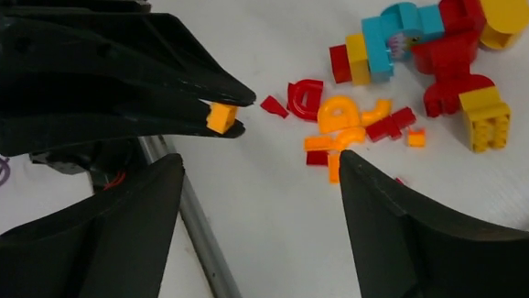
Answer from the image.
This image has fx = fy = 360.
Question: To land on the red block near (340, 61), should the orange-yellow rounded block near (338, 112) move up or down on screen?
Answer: Up

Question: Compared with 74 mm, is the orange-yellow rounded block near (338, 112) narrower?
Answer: Yep

